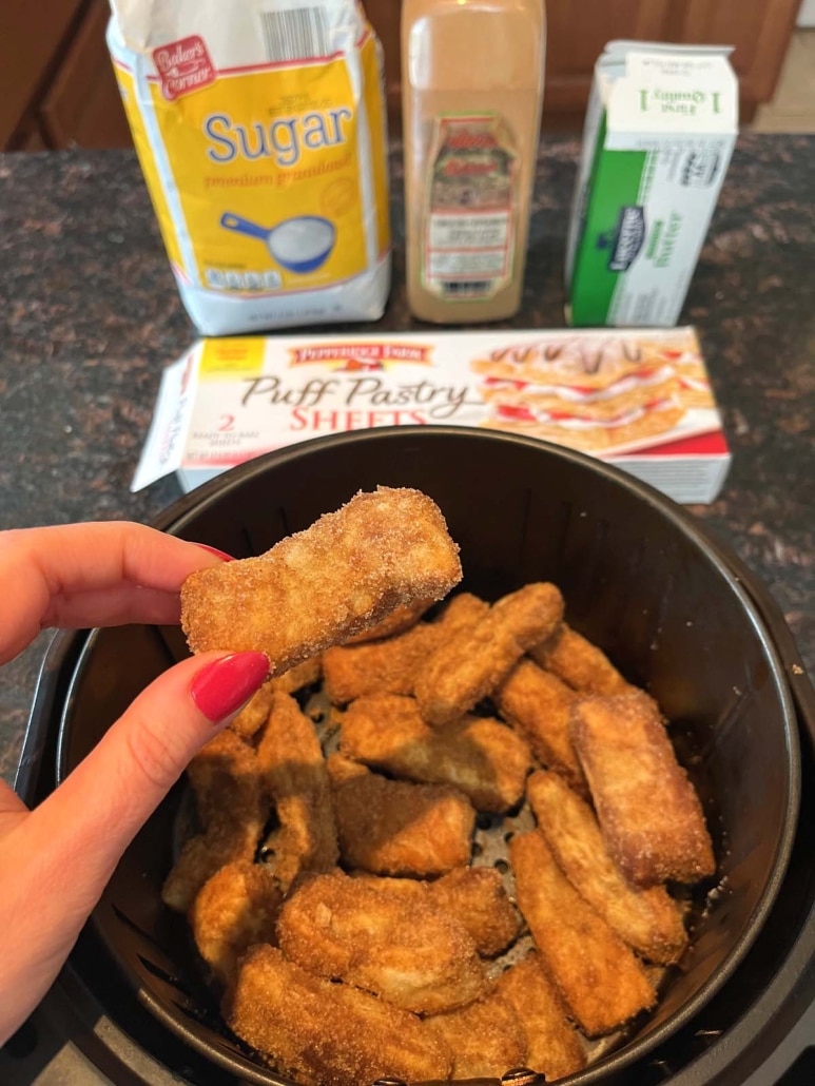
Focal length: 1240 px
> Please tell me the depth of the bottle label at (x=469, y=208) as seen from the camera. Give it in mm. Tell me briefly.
Somewhere near 559 mm.
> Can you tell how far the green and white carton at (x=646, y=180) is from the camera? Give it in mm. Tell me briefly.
546 mm or so.
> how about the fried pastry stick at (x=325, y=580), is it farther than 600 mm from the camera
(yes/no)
no
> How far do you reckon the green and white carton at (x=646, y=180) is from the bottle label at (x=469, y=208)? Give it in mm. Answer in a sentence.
It's about 79 mm.
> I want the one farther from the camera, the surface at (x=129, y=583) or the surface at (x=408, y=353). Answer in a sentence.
It would be the surface at (x=408, y=353).
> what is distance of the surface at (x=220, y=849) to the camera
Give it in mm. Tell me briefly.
464 mm.
